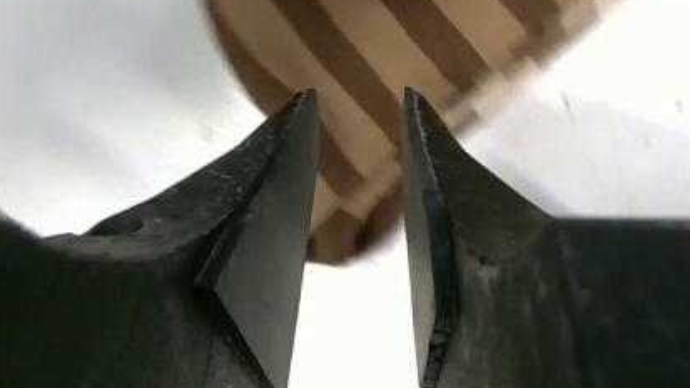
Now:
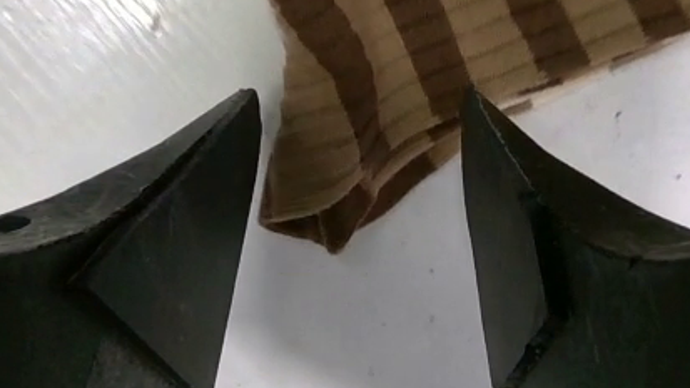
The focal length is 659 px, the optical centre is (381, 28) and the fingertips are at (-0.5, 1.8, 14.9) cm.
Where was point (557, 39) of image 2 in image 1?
[454, 52]
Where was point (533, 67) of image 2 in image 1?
[445, 81]
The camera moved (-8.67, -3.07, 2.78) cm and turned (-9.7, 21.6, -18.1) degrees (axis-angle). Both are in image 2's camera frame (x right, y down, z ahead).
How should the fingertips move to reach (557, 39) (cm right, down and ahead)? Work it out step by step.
Match in image 1: (454, 52)
Lens distortion: small
With the camera's turn undone = (454, 52) rotated by (9.7, -21.6, 18.1) degrees = (211, -79)
Parallax in x = 211 - 557 = -346 px
Pixels from centre = 211 - 381 = -170 px
Depth = (focal length * move right - pixels from centre * move ahead) / parallax = (659 * (-8.67) - (-170) * 2.78) / (-346) = (-5713.53 - (-472.6)) / (-346) = -5240.93 / (-346) = 15.1 cm
Right of the camera = (x - centre x) * depth / focal length = (557 - 381) * 15.1 / 659 = 4.0 cm
Down from the camera = (y - centre y) * depth / focal length = (39 - 28) * 15.1 / 659 = 0.3 cm
Offset = (right, down, depth) - fingertips = (4.0, 0.3, 15.1) - (-0.5, 1.8, 14.9) = (4.5, -1.5, 0.2) cm
Would closing now pinch that exact spot? maybe
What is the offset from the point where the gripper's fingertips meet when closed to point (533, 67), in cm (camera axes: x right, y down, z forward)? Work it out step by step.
Match in image 1: (445, 81)
Lens distortion: small
With the camera's turn undone = (445, 81) rotated by (9.7, -21.6, 18.1) degrees = (193, -53)
Parallax in x = 193 - 533 = -340 px
Pixels from centre = 193 - 381 = -188 px
Depth = (focal length * move right - pixels from centre * move ahead) / parallax = (659 * (-8.67) - (-188) * 2.78) / (-340) = (-5713.53 - (-522.64)) / (-340) = -5190.89 / (-340) = 15.3 cm
Right of the camera = (x - centre x) * depth / focal length = (533 - 381) * 15.3 / 659 = 3.5 cm
Down from the camera = (y - centre y) * depth / focal length = (67 - 28) * 15.3 / 659 = 0.9 cm
Offset = (right, down, depth) - fingertips = (3.5, 0.9, 15.3) - (-0.5, 1.8, 14.9) = (4.0, -0.9, 0.4) cm
Would closing now pinch that exact spot? maybe
